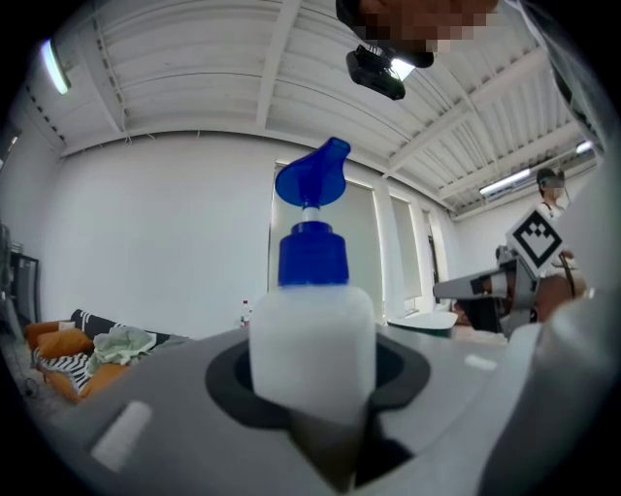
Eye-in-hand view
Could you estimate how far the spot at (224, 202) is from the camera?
118.4 cm
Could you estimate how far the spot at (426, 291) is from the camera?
211.5 cm
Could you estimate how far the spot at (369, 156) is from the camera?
177.9 cm
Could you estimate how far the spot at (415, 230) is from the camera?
238.4 cm
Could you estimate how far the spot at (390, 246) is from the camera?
184.2 cm
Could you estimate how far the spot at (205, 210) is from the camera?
110.5 cm
